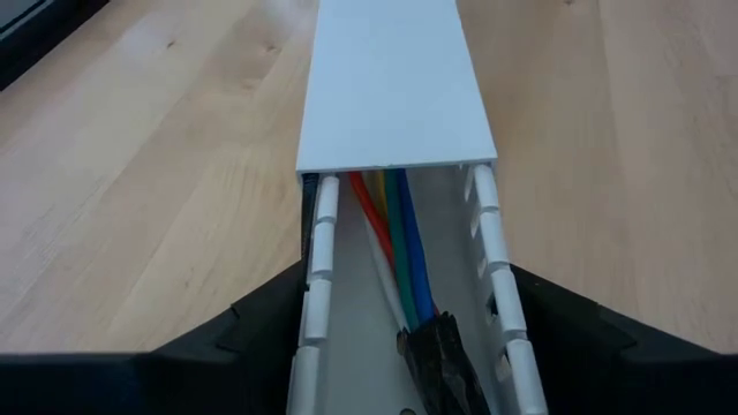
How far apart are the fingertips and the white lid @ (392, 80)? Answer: 58mm
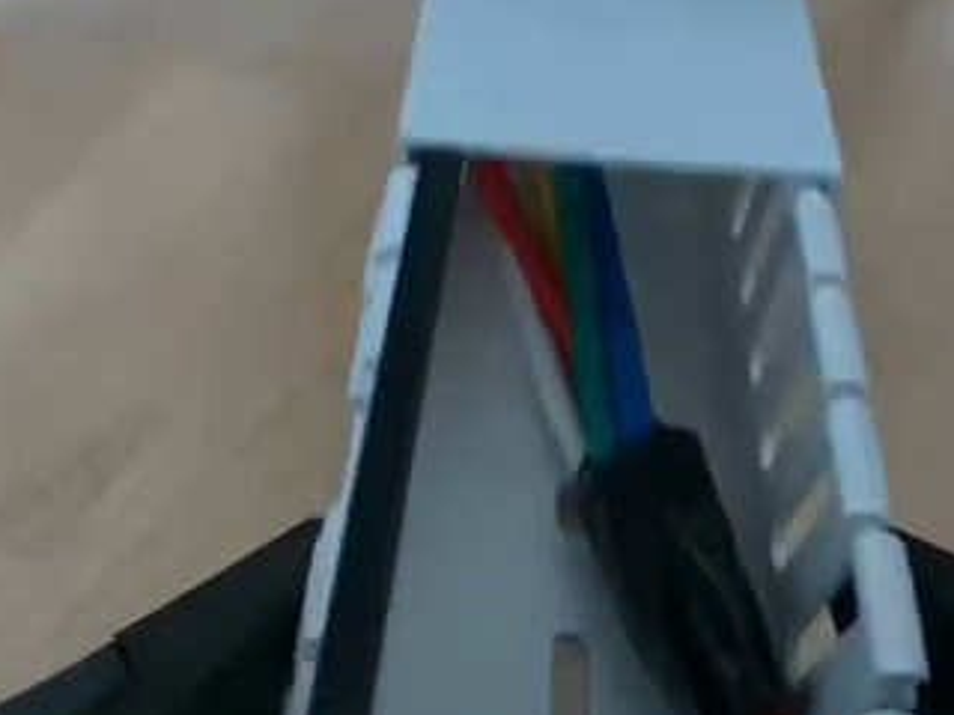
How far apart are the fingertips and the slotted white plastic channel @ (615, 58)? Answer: 56mm
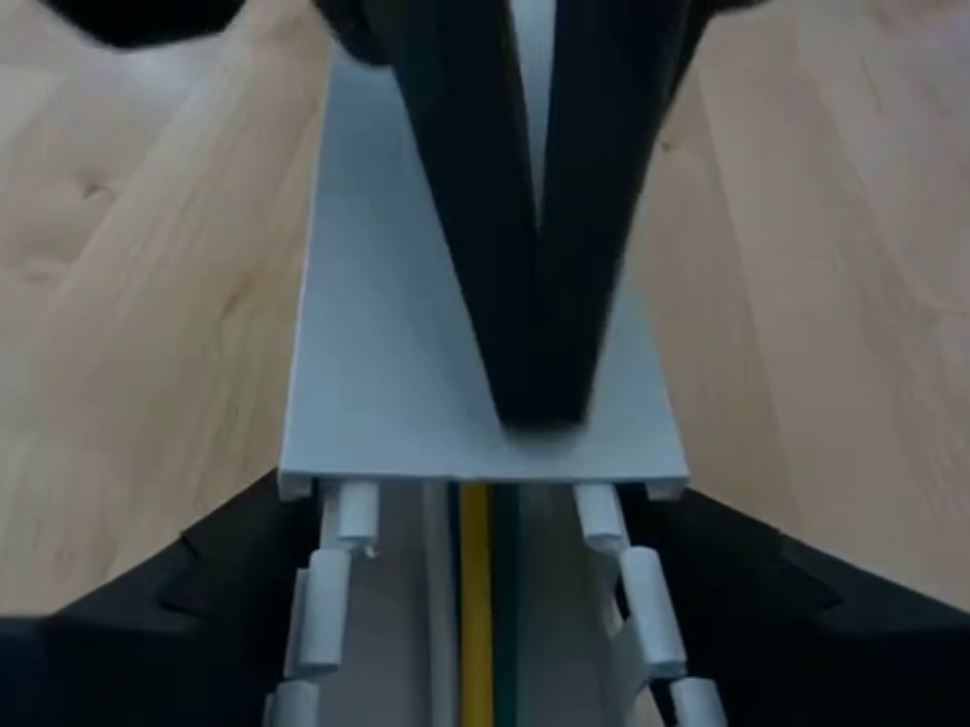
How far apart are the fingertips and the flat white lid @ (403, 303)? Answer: 34mm
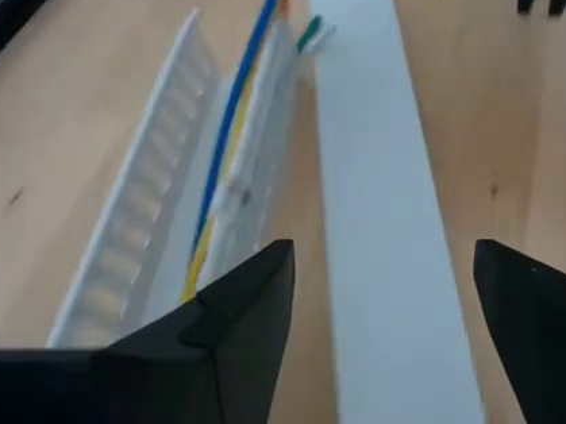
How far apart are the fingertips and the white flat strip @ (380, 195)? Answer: 90mm
